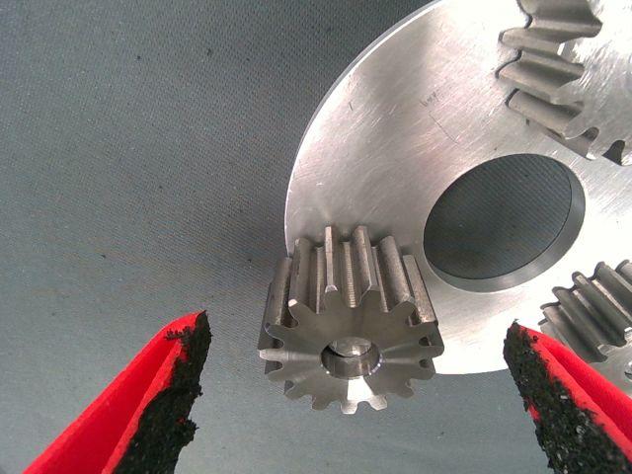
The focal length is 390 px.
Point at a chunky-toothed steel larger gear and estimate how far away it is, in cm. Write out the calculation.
Location: (350, 331)
Edges: (259, 349), (426, 294)
Size in pixels = √((426 − 259)² + (349 − 294)²) = 176 px
Physical size ≈ 4.6 cm
Distance = focal length × physical size / size in pixels = 390 × 4.6 / 176 = 10.2 cm
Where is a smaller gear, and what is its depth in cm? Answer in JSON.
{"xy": [591, 316], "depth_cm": 12.1}
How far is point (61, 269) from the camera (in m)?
0.14
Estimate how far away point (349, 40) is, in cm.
9.7
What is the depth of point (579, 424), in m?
0.07
